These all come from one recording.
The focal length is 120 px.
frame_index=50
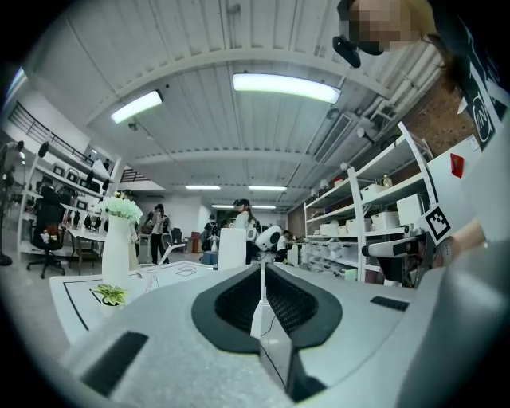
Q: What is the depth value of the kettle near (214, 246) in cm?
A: I'd say 207cm.
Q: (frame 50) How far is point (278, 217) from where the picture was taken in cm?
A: Close to 553cm.
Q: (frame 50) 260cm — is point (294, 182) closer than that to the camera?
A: no
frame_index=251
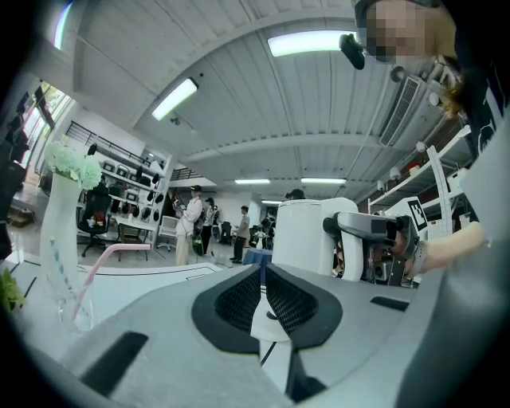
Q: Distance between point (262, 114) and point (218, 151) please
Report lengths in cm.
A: Somewhere around 154cm.
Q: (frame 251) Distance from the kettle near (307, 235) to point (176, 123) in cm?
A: About 258cm.
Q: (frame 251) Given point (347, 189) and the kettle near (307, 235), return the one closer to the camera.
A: The kettle near (307, 235) is closer.
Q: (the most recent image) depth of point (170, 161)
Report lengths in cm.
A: It's 301cm away.
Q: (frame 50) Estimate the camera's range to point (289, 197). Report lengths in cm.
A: About 526cm.
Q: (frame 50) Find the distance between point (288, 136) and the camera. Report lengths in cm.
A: The camera is 220cm from point (288, 136).
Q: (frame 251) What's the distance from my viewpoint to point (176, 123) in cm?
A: Approximately 165cm.
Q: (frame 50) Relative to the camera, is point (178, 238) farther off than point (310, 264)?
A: yes
